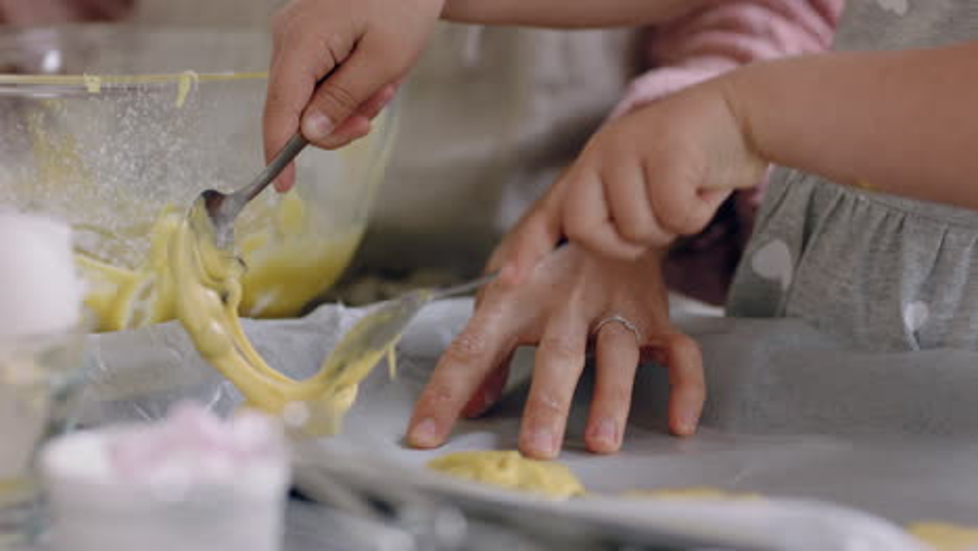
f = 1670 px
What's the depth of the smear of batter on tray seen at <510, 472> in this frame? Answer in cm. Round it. 70cm
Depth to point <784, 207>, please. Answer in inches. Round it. 38in
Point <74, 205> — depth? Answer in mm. 858mm
